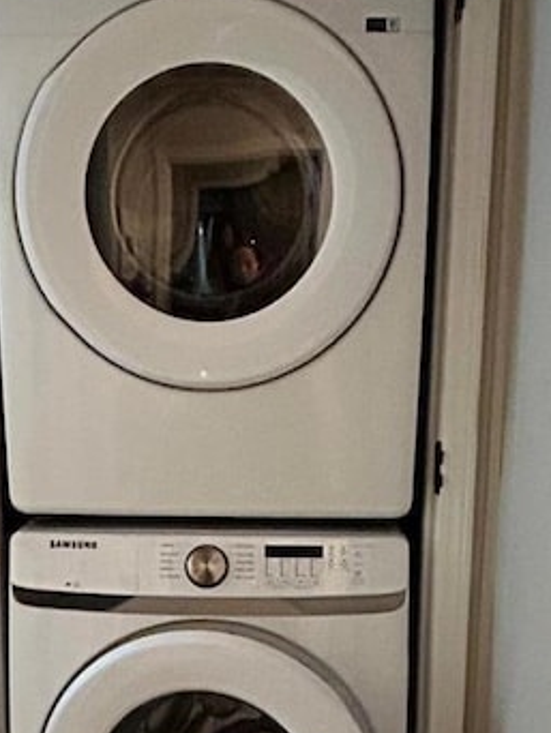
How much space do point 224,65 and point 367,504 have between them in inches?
27.4

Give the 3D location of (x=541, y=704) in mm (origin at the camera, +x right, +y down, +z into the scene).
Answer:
(344, 439, 1392)

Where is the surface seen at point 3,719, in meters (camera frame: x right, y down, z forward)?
(-0.46, 0.59, 1.76)

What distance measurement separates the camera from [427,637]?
174 centimetres

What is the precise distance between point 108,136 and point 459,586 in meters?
0.88

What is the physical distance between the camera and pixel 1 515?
1795mm

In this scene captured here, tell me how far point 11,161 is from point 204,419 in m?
0.48

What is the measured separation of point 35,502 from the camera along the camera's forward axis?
1732 millimetres

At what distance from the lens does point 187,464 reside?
1713 millimetres

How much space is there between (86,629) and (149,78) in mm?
843

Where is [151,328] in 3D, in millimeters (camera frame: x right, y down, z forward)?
(-190, -53, 1674)

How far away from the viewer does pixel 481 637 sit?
1.71 metres

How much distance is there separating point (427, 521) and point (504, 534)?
0.16 m

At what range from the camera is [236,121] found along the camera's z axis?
5.68 ft

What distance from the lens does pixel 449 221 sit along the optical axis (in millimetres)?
1707

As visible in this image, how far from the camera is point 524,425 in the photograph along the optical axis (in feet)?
5.06

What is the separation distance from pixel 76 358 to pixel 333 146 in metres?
0.50

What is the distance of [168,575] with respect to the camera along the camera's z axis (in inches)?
66.8
